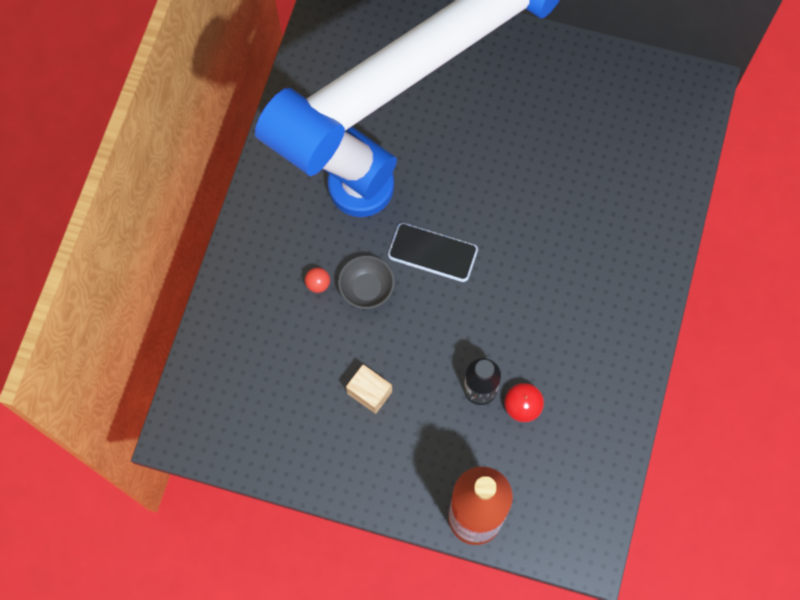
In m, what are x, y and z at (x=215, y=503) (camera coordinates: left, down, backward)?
(0.414, 0.457, -2.802)

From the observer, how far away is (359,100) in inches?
71.34

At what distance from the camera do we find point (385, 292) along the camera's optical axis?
7.120 ft

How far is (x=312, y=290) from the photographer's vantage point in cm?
216.0

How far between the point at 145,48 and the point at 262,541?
124.2 centimetres

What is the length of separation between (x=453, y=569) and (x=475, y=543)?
29.59 inches

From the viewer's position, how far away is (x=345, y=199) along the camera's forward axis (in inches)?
86.62

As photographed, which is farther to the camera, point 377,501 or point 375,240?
point 375,240

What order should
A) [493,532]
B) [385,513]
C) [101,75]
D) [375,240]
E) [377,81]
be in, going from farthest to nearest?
[101,75], [375,240], [385,513], [493,532], [377,81]

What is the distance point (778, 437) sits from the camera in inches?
111.58

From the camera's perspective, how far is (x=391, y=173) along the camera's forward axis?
2.169 metres

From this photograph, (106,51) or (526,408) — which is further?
(106,51)

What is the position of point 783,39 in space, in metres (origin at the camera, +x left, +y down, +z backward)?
(-0.966, -0.656, -3.145)

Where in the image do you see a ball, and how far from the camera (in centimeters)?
(317,280), 214.7 centimeters

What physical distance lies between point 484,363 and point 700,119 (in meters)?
0.657

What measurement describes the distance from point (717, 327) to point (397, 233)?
3.425 ft

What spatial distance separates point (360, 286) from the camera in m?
2.183

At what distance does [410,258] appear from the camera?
86.35 inches

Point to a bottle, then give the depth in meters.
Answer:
[482, 381], 2.015 meters
